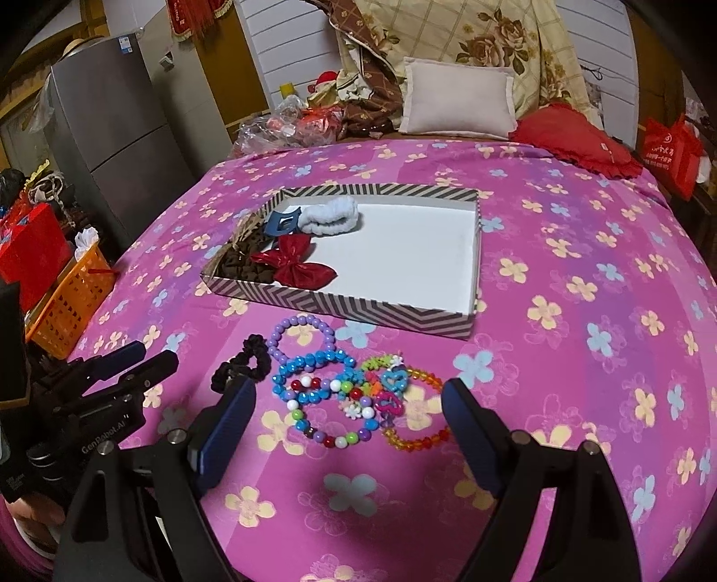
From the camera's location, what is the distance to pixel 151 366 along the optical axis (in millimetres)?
156

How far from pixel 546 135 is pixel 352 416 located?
811mm

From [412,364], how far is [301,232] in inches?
9.57

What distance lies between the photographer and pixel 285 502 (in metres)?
0.166

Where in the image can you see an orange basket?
(72, 300)

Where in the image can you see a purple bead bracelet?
(303, 336)

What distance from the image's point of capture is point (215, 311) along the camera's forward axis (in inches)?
13.01

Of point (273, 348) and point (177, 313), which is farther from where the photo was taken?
point (177, 313)

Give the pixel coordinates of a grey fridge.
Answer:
(112, 130)

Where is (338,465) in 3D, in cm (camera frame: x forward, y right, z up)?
(18.1, -0.6, -11.9)

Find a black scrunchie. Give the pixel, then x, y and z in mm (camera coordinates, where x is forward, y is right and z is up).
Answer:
(244, 365), at (259, -102, -60)

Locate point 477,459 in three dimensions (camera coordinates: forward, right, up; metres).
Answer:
(0.074, 0.044, -0.051)

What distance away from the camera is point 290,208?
460 millimetres

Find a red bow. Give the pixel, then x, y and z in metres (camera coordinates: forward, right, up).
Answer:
(296, 264), at (0.320, -0.059, 0.049)

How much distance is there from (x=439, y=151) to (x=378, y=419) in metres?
0.563

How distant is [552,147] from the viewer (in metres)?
0.460

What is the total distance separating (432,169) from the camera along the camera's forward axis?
451mm

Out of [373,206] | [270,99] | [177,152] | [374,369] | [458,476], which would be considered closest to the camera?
[458,476]

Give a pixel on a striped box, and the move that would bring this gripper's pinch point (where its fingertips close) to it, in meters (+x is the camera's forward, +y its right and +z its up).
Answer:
(359, 311), offset (0.120, 0.011, 0.032)

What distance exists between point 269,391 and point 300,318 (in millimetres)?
80

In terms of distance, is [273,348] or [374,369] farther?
[273,348]

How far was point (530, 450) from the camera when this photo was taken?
6.1cm

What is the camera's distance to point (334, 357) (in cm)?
23.4
